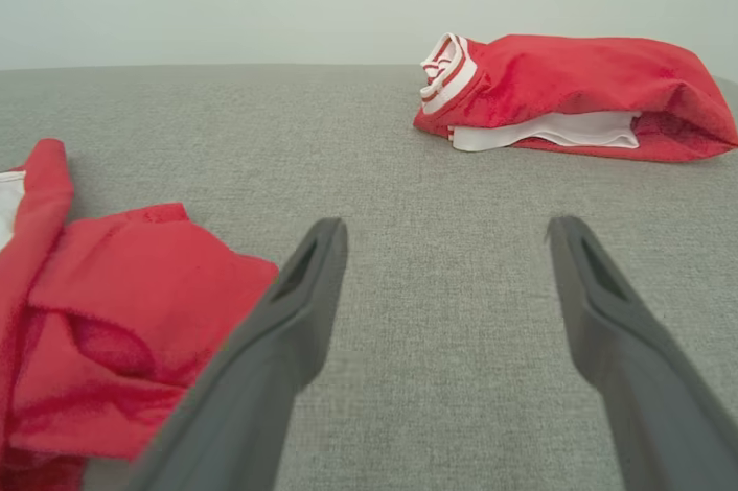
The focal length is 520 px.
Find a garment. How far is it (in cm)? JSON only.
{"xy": [515, 80], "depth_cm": 32.1}
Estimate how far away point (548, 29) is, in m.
0.620
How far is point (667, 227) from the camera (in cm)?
28.1
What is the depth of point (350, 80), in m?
0.421
